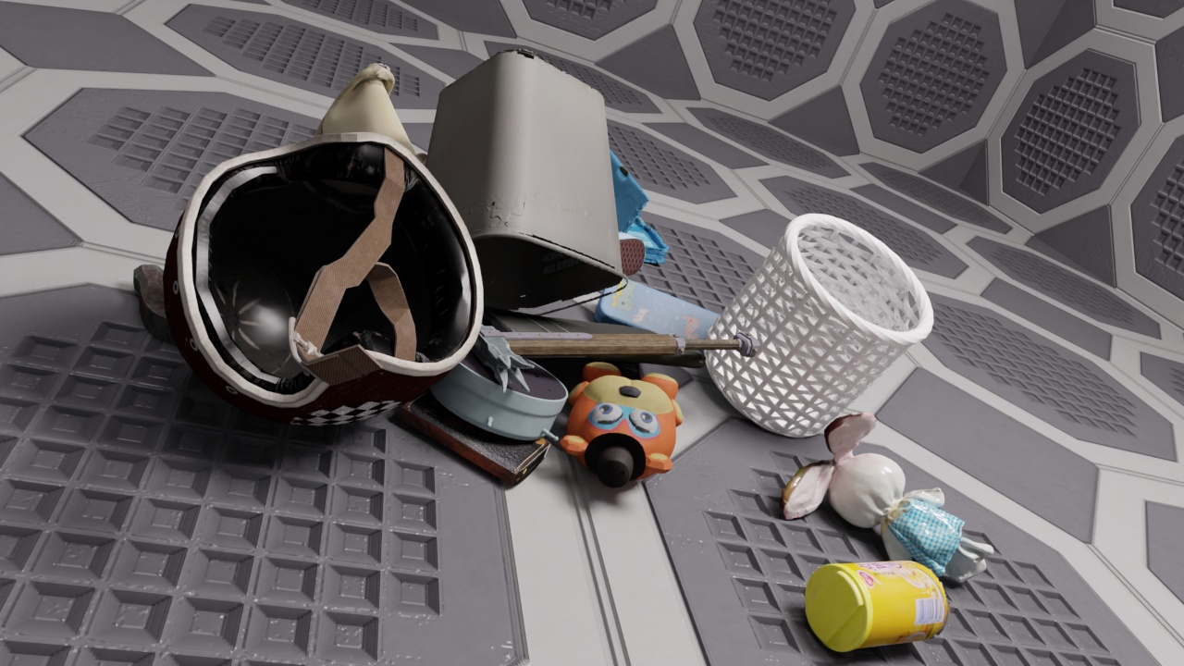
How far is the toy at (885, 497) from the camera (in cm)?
84.3
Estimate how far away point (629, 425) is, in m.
0.75
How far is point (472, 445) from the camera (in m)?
0.75
